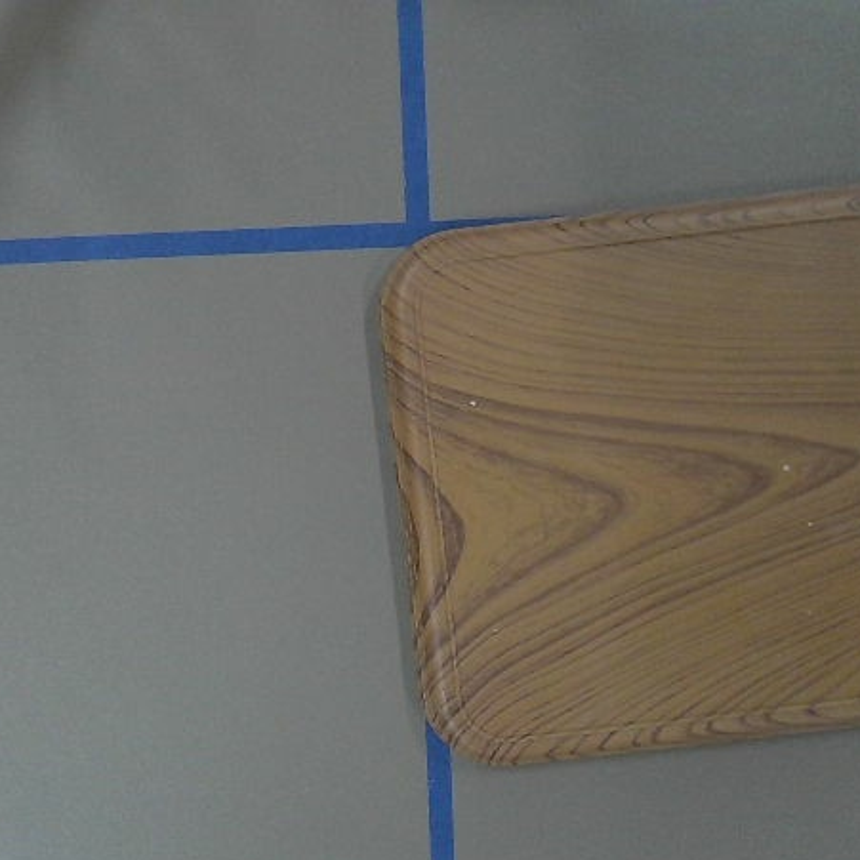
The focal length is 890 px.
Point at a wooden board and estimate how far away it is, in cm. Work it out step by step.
Position in the image: (655, 409)
Opposite edges: (643, 212), (701, 741)
Size in pixels = √((701 − 643)² + (741 − 212)²) = 532 px
Actual size ≈ 21.2 cm
Distance = focal length × actual size ÷ size in pixels = 890 × 21.2 ÷ 532 = 35.5 cm
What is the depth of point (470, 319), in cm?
35.1
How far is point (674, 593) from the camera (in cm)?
35.4
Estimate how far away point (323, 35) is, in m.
0.36
